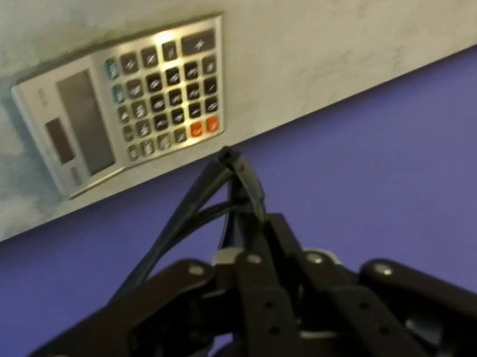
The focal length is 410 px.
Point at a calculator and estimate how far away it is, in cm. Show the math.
Location: (125, 105)
Edge pixels: (35, 142), (222, 64)
Size in the image = √((222 − 35)² + (142 − 64)²) = 203 px
Real size ≈ 14.4 cm
Distance = focal length × real size ÷ size in the image = 410 × 14.4 ÷ 203 = 29.1 cm
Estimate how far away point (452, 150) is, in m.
0.451
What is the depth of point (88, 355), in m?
0.087
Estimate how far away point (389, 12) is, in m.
0.344
